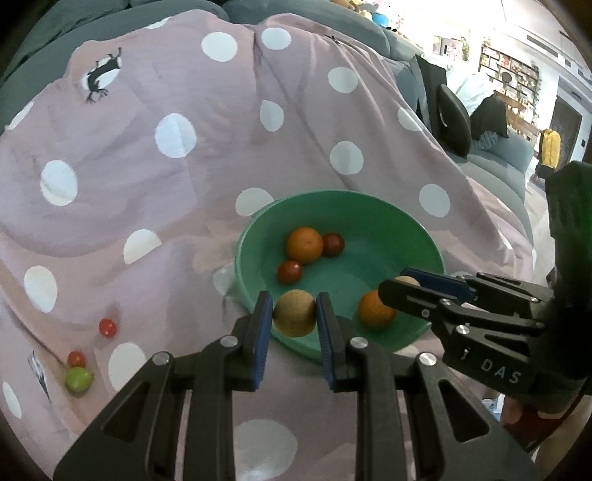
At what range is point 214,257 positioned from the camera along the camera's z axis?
26.4 centimetres

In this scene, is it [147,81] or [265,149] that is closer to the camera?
[147,81]

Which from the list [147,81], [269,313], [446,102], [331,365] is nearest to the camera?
[331,365]

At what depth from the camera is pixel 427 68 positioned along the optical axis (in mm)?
571

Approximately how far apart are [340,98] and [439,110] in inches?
24.91

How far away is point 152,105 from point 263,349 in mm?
340

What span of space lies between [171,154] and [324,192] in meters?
0.233

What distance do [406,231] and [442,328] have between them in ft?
0.595

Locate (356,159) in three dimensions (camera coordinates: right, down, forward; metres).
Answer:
(0.115, -0.158, 0.403)

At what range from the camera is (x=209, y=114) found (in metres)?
0.302

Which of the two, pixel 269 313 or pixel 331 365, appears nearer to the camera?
pixel 331 365

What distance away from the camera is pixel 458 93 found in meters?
0.803

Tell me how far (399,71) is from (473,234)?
0.622m

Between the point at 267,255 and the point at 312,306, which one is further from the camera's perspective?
the point at 267,255

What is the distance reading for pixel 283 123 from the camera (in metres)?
0.411

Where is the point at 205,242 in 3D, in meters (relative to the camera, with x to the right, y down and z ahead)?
(-0.117, -0.001, 0.279)

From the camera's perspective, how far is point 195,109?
28.1 centimetres

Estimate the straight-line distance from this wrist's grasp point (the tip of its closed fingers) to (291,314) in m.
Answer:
0.018

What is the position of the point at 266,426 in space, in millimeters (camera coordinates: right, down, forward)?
(-24, 151, 140)

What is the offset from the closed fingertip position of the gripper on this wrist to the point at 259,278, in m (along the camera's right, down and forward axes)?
(-0.041, 0.006, 0.124)

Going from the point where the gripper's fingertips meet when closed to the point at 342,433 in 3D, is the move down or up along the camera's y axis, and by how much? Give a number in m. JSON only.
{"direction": "down", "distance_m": 0.123}

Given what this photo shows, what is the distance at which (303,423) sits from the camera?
0.136m

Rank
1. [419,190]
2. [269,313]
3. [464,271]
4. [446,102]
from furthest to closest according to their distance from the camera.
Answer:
[446,102], [419,190], [464,271], [269,313]

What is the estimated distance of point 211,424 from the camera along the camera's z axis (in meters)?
0.041

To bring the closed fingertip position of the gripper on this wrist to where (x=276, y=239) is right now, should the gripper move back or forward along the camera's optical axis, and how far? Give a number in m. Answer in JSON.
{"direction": "forward", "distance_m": 0.144}

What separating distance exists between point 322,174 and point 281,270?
0.233 meters

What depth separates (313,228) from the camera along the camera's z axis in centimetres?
29.4
